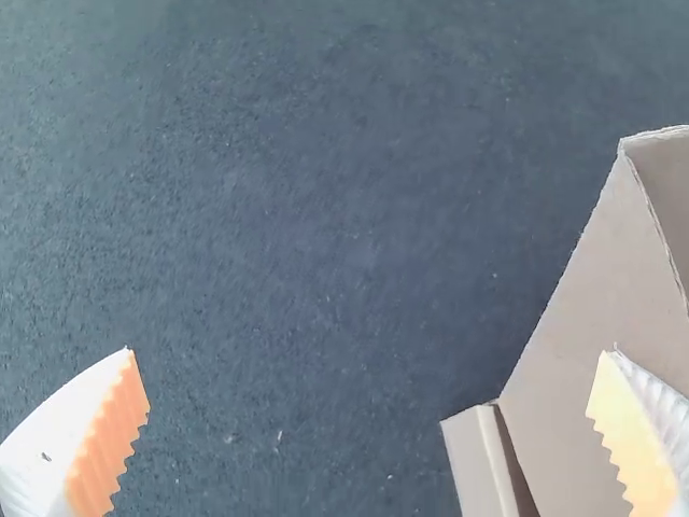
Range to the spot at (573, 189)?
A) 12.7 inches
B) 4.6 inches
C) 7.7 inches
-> A) 12.7 inches
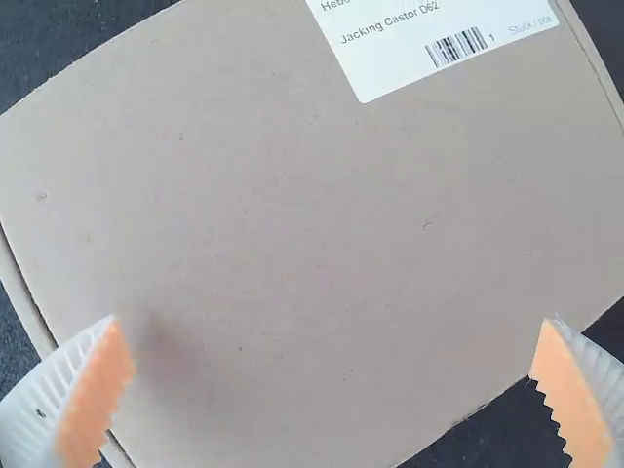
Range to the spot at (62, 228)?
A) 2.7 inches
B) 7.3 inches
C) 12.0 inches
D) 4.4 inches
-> D) 4.4 inches
